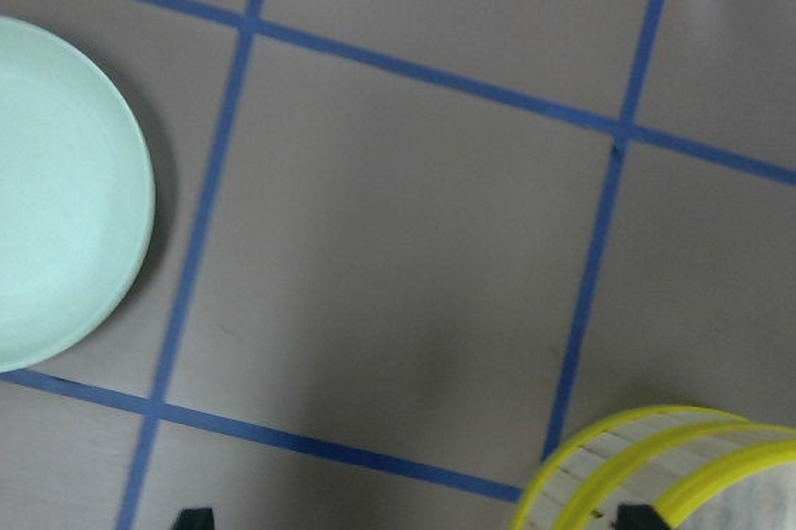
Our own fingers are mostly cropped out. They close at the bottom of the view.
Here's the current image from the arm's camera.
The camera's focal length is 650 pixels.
Break down the path from the hand to the pale green plate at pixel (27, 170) into its three gripper-frame parts. Use cm. Roughly is fine. left by 21 centimeters, up by 10 centimeters, forward by 25 centimeters
